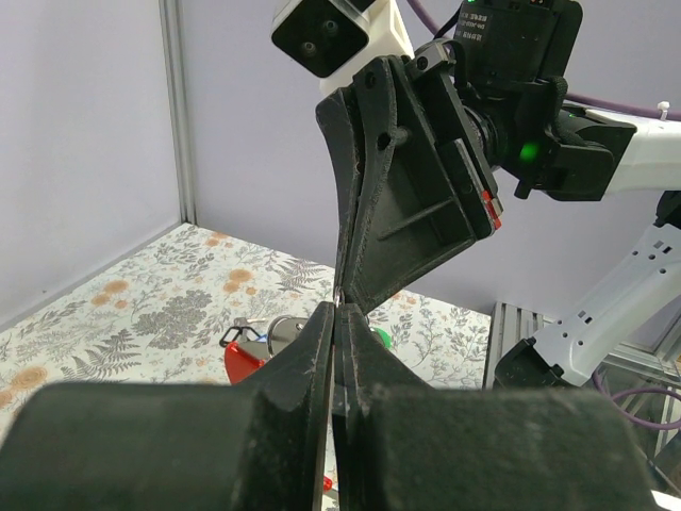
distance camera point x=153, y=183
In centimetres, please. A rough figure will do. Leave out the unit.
89
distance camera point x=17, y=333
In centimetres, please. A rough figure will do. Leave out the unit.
63
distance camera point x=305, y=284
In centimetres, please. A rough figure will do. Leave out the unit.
81
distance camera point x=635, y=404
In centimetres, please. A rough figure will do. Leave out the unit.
66
